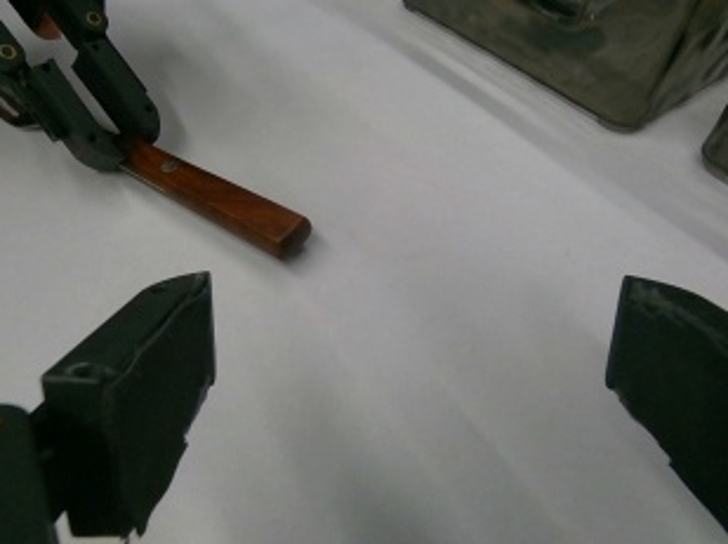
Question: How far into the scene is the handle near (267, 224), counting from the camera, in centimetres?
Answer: Around 16.7 centimetres.

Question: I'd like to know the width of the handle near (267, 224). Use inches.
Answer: Roughly 0.6 inches.

